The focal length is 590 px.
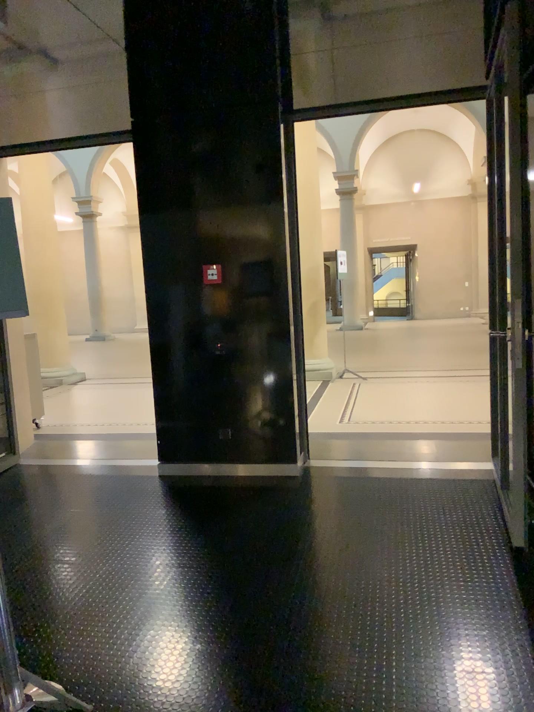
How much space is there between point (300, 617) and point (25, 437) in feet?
9.63

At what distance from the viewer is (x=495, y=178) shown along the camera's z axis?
3.31m

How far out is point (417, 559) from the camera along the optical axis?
2.94 metres

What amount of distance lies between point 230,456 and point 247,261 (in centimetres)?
152

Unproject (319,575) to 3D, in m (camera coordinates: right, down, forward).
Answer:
(0.26, 1.10, 2.85)

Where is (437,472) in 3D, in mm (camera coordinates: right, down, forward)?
(1257, 917, 4344)

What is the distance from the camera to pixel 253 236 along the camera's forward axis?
13.4ft

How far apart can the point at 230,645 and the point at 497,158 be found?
2.80m

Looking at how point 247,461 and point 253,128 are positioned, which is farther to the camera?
point 247,461

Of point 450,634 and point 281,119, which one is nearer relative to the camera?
point 450,634

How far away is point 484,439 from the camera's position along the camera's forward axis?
4.62 m

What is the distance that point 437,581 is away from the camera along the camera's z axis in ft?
8.97

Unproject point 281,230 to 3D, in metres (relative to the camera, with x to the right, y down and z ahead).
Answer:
(0.10, -0.80, 4.02)

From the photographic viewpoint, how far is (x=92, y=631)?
8.35ft

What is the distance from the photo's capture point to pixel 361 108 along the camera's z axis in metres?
4.14

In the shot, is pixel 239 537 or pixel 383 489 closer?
pixel 239 537

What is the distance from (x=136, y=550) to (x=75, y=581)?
1.19 feet

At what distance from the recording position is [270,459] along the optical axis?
4504mm

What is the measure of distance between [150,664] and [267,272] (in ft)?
8.41

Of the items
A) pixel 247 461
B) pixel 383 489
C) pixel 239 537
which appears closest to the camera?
pixel 239 537

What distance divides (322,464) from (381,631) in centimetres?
232

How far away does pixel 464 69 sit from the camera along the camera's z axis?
4.11 metres

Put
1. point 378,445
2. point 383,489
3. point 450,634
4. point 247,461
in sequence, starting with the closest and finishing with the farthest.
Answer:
point 450,634 < point 383,489 < point 247,461 < point 378,445
